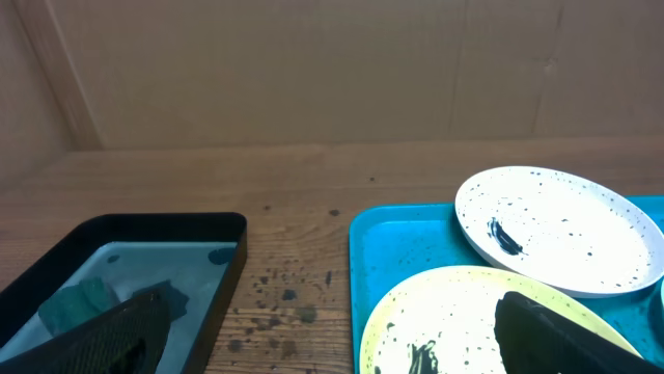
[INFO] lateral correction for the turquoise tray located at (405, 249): Right
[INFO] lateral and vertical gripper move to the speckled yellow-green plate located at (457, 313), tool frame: 4.1 inches to the right, 5.8 inches down
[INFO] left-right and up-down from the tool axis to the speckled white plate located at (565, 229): 9.7 inches to the right, 4.8 inches down
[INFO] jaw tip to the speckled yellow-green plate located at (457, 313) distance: 8.9 inches
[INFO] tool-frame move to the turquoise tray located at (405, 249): 3.0 inches to the right, 5.6 inches down, 8.7 inches forward
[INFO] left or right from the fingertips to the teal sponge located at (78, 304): Left
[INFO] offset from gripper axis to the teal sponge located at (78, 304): 8.8 inches to the left, 5.9 inches down
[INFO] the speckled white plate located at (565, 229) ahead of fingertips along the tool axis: 9.0 inches
